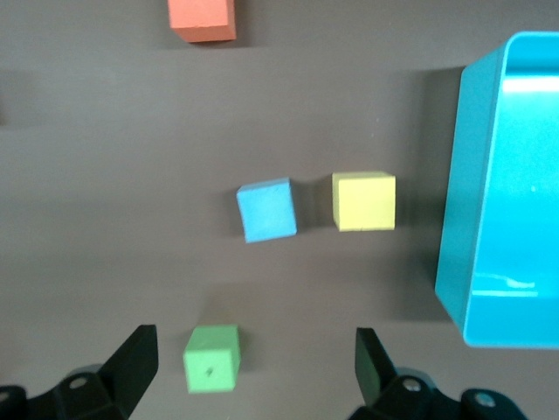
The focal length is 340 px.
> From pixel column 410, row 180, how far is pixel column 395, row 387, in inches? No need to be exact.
15 in
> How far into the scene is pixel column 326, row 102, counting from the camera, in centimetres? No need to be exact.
42 cm
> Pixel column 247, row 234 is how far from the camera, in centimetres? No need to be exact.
40 cm
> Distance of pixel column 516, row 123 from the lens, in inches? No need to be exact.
16 in
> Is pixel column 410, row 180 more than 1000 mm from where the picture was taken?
no
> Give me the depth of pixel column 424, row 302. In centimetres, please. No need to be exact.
47 cm
